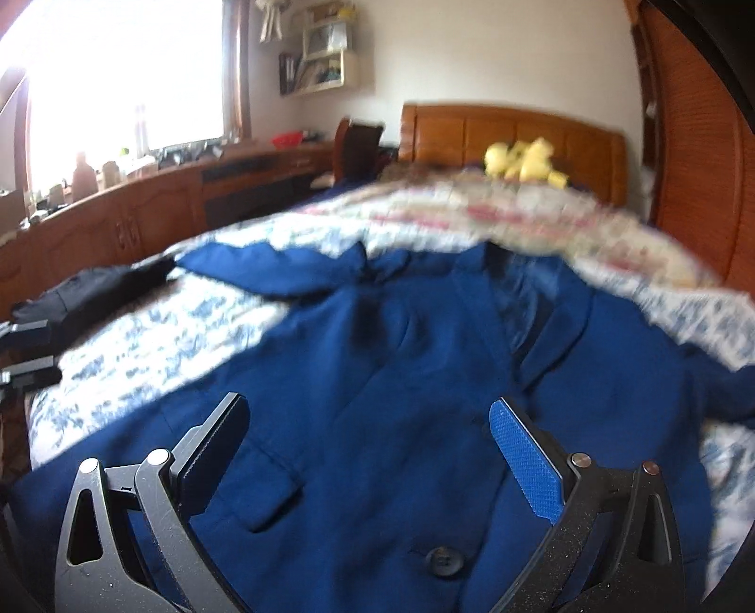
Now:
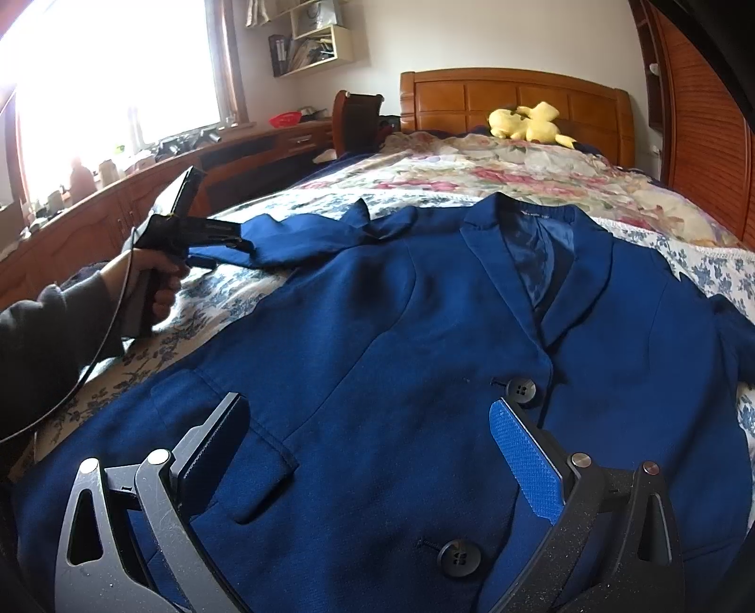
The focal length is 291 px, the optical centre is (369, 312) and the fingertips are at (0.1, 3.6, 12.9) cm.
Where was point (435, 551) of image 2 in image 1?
[423, 556]
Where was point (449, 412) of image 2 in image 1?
[436, 443]
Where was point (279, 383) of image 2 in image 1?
[286, 410]
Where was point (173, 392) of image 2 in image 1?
[185, 411]
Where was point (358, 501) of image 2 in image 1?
[359, 514]
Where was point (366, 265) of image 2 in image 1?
[364, 304]
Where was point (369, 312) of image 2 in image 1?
[366, 349]
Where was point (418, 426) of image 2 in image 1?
[410, 454]
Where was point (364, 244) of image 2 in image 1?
[361, 283]
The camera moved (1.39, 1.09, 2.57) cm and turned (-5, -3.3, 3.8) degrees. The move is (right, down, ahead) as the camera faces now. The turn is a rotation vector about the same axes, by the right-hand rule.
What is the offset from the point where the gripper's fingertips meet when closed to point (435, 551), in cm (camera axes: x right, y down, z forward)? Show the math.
In image 1: (423, 556)
Lens distortion: too large to triangulate
Depth ~ 8.7 cm
Right of the camera ~ 2.7 cm
Down from the camera ~ 9.9 cm
From the fingertips = (right, down, depth) - fingertips = (2.7, 9.9, 8.7) - (0.1, 3.6, 12.9) = (2.6, 6.3, -4.2) cm
Would the fingertips close on that exact spot? no
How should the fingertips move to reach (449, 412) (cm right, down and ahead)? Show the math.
In image 1: (436, 443)
Lens distortion: too large to triangulate
Depth ~ 14.4 cm
Right of the camera ~ 4.2 cm
Down from the camera ~ 5.3 cm
From the fingertips = (right, down, depth) - fingertips = (4.2, 5.3, 14.4) - (0.1, 3.6, 12.9) = (4.1, 1.7, 1.5) cm
Would the fingertips close on that exact spot? no
